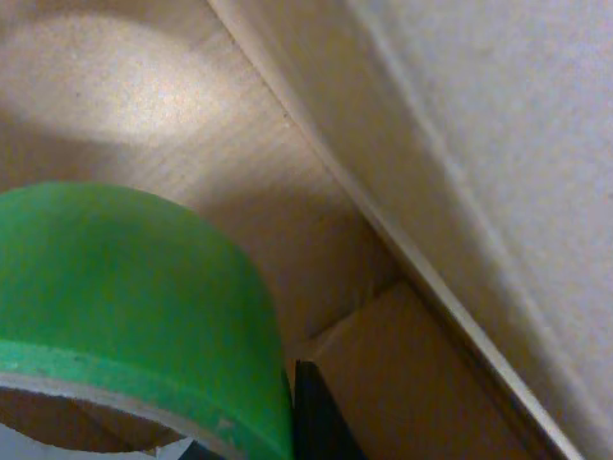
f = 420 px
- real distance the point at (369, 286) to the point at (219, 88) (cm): 8.3
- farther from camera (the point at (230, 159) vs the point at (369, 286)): point at (369, 286)
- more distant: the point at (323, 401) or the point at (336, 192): point at (336, 192)
